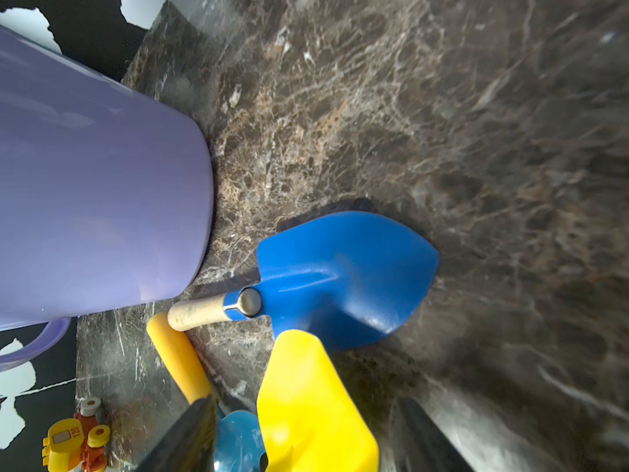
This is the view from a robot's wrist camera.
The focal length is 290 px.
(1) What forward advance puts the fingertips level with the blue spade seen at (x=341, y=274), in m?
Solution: 0.051 metres
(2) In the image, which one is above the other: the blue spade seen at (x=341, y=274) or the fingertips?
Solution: the blue spade seen at (x=341, y=274)
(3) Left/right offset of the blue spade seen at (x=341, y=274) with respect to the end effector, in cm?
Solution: right by 1.8 centimetres
